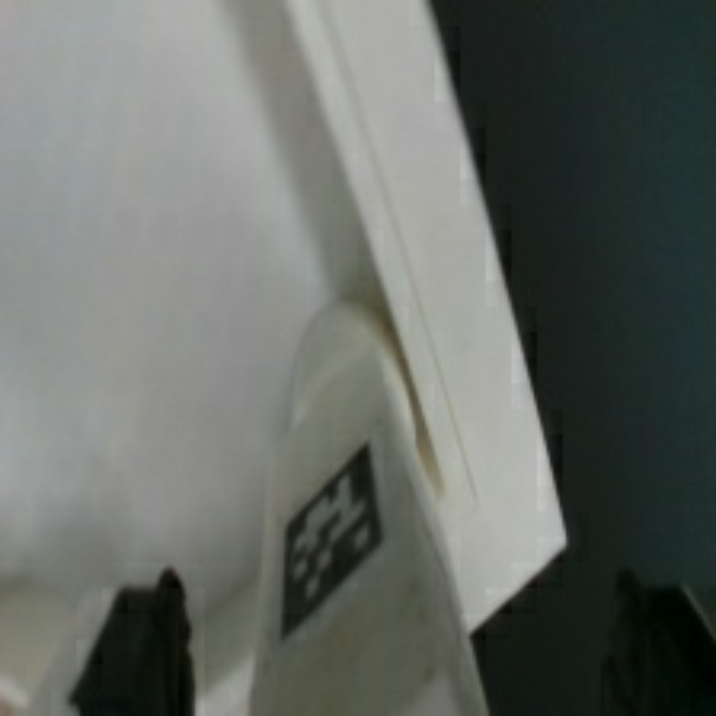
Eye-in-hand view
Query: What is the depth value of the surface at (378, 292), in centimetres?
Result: I'd say 15.1 cm.
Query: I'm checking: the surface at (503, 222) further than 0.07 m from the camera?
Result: yes
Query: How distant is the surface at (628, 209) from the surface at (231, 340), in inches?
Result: Estimated: 4.9 in.
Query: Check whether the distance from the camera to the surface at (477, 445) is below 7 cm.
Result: no
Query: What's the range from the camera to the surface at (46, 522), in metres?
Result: Around 0.157 m.
